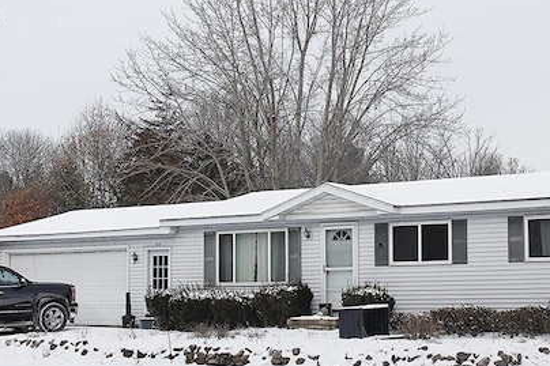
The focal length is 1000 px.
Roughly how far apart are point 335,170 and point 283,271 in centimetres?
1610

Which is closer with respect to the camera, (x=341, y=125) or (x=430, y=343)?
(x=430, y=343)

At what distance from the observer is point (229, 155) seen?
40.6m

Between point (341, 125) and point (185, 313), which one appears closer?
point (185, 313)

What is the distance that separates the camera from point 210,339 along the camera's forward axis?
2062 cm

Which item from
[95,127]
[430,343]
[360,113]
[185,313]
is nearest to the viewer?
[430,343]

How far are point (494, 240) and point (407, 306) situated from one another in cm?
246

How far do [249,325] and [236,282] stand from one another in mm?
1735

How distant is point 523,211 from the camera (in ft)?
67.0

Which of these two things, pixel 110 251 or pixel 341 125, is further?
pixel 341 125

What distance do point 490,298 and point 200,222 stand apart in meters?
7.67

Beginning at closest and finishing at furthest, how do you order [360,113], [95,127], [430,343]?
[430,343], [360,113], [95,127]

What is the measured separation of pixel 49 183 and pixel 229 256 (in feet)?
87.9

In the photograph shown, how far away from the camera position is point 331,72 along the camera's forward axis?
129 ft

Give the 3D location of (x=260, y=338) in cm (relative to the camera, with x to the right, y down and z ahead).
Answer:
(-29, 311, 2013)

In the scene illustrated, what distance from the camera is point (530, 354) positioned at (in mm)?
16261

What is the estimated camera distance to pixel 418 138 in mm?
40526

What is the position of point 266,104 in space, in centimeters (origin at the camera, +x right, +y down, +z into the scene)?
(-35, -314, 3998)

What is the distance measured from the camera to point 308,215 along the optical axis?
76.4 ft

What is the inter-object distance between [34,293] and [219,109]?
1746cm

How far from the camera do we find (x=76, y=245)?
2762 cm

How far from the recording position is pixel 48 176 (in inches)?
2027

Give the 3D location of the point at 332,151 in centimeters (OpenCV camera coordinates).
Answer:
(230, -124, 3975)
